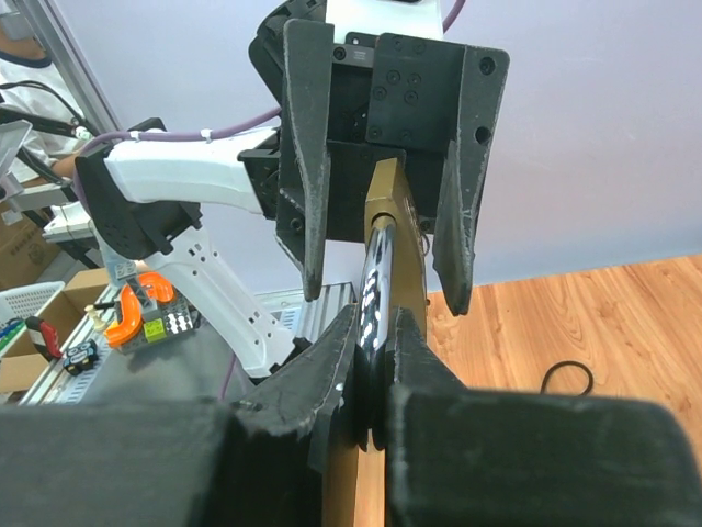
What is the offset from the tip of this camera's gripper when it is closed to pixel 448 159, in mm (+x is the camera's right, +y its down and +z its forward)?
(37, -63, 55)

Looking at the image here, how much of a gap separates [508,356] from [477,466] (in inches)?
28.34

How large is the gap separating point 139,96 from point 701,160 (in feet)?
2.953

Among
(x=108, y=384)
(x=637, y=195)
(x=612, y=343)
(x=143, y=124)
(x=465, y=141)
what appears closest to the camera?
(x=465, y=141)

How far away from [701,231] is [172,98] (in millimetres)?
928

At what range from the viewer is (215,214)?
862 millimetres

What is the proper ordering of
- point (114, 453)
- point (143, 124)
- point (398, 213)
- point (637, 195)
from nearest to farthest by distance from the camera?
point (114, 453) < point (398, 213) < point (143, 124) < point (637, 195)

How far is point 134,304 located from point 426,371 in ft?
3.086

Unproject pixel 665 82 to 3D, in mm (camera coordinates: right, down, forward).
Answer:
(468, -269, 658)

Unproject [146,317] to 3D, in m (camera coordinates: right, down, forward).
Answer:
(-0.382, 0.102, 0.918)

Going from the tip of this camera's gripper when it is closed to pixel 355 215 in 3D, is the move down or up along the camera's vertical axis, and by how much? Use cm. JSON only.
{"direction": "up", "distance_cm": 4.1}

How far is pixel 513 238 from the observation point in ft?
2.755

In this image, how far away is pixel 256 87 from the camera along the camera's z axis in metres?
0.714

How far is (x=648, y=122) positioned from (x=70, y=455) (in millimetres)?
851

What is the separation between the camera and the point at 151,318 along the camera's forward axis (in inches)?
36.14

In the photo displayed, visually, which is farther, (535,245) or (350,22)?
(535,245)

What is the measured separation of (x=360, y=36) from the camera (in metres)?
0.219

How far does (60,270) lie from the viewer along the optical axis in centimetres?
303.2

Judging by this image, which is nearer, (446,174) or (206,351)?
(446,174)

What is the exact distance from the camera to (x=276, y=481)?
0.051 metres

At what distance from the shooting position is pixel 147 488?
32 millimetres

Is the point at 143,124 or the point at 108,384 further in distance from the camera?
the point at 108,384

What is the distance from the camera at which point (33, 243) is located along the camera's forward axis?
3.024m

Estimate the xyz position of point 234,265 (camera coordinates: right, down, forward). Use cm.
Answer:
(-22.2, 0.3, 92.8)

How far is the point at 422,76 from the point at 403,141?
0.030 meters

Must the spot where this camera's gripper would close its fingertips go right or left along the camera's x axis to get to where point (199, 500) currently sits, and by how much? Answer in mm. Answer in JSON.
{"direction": "left", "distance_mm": 17}

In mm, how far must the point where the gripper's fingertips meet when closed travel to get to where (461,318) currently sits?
666
